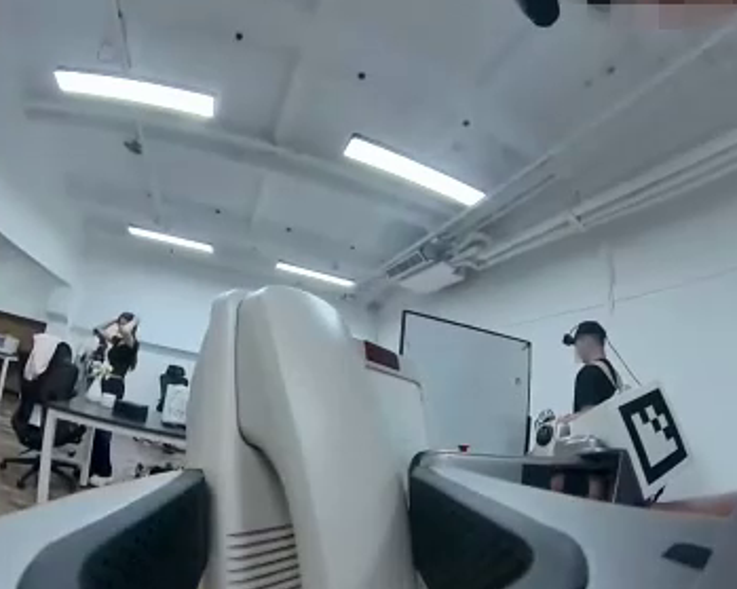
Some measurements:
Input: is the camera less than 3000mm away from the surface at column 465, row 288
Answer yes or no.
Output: No.
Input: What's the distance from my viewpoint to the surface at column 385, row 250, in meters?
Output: 5.345
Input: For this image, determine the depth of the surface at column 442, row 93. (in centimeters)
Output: 278.2
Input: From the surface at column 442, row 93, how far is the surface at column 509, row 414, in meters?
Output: 2.826
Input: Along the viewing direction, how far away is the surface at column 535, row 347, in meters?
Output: 3.447
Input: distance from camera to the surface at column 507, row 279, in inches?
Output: 161.5
